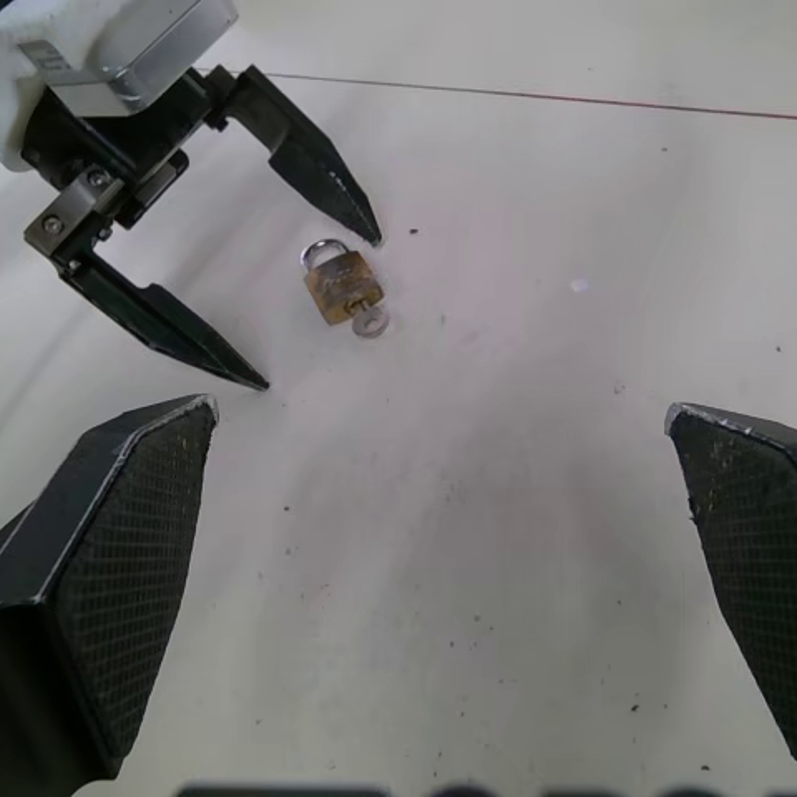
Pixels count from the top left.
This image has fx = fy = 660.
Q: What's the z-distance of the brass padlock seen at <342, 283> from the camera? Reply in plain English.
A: The brass padlock seen at <342, 283> sits 0.225 metres from the camera.
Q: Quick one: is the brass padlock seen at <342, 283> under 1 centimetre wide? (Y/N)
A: N
